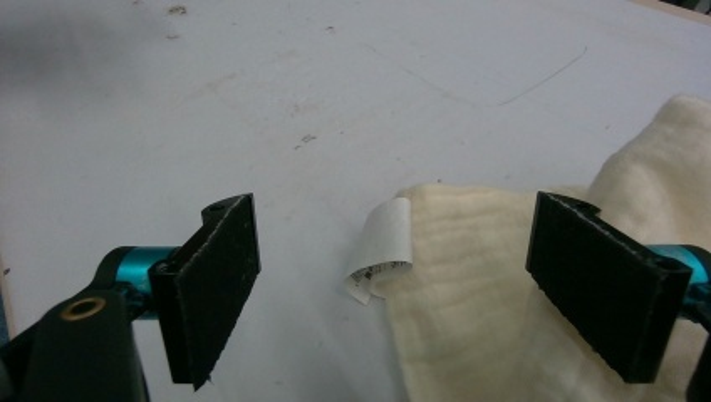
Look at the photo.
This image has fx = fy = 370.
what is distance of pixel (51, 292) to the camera It's 6.4 in away.
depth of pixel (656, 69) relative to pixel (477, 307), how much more Depth difference is 4.4 in.
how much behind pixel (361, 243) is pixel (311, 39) My estimate is 5.6 in.
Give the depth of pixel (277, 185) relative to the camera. Pixel (277, 185) sits about 7.8 in away.
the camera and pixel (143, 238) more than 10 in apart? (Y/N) N
